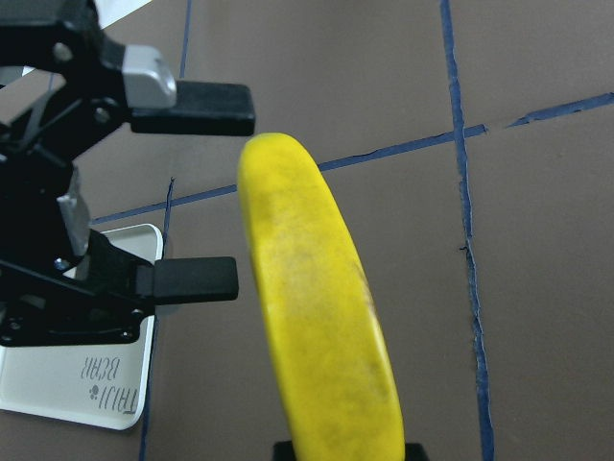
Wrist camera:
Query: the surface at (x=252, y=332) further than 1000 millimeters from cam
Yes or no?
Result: No
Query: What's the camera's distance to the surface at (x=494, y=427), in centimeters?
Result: 34.9
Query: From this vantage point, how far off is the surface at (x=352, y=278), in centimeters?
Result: 13.7
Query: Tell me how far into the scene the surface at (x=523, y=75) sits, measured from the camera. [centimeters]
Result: 40.7
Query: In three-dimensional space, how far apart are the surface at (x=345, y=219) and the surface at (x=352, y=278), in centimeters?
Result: 33.2
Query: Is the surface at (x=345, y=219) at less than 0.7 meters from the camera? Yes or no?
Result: Yes
